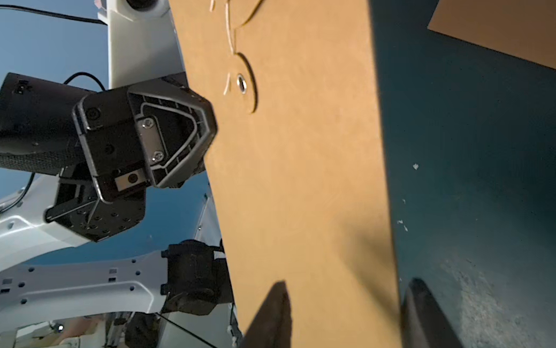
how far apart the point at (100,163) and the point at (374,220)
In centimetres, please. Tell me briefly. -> About 21.4 centimetres.
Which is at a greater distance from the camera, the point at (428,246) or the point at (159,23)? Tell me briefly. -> Looks like the point at (428,246).
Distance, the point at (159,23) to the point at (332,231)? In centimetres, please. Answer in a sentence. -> It's about 20.0 centimetres.
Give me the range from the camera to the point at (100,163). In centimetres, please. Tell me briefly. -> Roughly 26.3 centimetres.
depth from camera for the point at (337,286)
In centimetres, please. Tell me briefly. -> 13.9 centimetres or so.
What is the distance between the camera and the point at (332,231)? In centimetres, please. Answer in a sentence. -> The camera is 12.8 centimetres from the point at (332,231).
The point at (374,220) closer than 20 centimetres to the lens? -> Yes
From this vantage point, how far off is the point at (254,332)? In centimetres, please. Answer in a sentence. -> The depth is 8.4 centimetres.
